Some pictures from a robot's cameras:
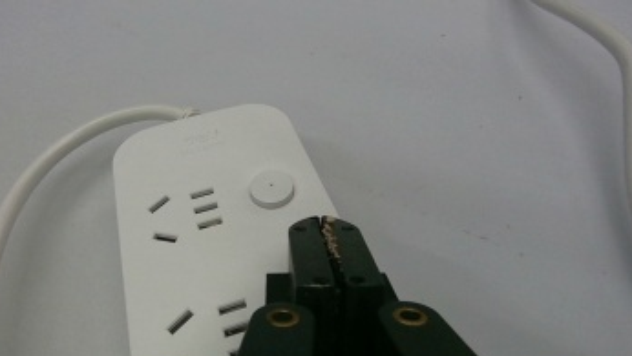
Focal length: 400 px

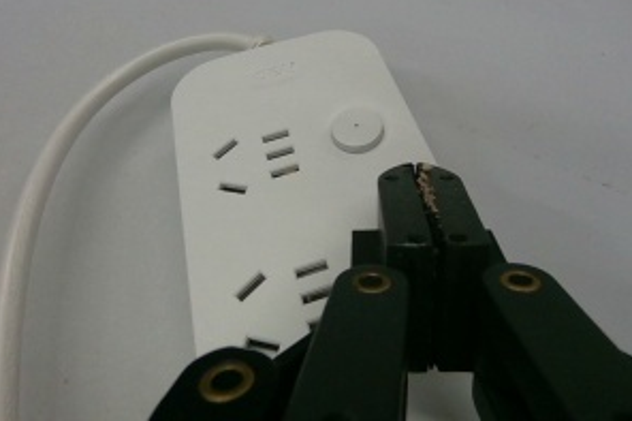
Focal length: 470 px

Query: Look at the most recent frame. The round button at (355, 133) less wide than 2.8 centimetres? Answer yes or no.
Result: Yes.
